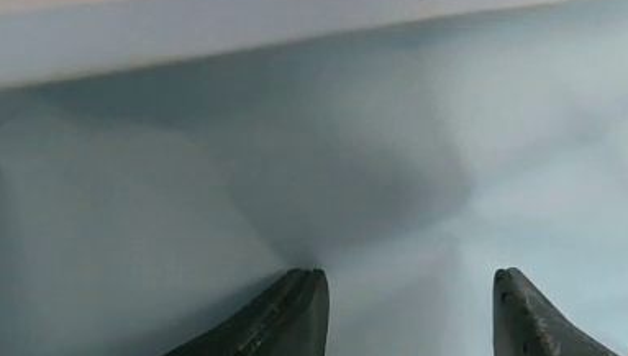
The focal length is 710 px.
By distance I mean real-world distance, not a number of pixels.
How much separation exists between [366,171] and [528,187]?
4.4cm

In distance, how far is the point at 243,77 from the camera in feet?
0.452

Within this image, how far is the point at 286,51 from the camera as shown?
0.138 meters

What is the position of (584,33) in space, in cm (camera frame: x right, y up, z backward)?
(6.3, 3.4, -15.6)

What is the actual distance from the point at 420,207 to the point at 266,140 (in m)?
0.040

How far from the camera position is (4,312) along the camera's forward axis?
127 millimetres

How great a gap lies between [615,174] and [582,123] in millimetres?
20

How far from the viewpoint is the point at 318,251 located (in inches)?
6.04

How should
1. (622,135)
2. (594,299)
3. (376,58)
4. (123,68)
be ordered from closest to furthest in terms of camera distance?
1. (123,68)
2. (376,58)
3. (622,135)
4. (594,299)

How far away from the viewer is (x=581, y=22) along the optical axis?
0.154 meters

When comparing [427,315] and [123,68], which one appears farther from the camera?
[427,315]

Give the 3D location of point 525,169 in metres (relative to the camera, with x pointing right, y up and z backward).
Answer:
(0.051, 0.002, -0.166)

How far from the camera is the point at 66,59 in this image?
0.118 metres

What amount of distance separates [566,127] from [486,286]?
45 mm

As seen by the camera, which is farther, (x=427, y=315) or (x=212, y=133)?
(x=427, y=315)

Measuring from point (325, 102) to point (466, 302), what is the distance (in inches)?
2.56

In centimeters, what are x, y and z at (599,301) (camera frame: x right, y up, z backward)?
(8.1, -3.5, -19.1)

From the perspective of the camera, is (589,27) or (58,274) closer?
(58,274)

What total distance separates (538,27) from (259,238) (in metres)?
0.076

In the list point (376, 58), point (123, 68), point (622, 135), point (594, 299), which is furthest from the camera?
point (594, 299)

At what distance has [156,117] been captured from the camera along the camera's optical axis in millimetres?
134

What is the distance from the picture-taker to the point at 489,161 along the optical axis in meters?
0.161

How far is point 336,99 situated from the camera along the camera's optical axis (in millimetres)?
145
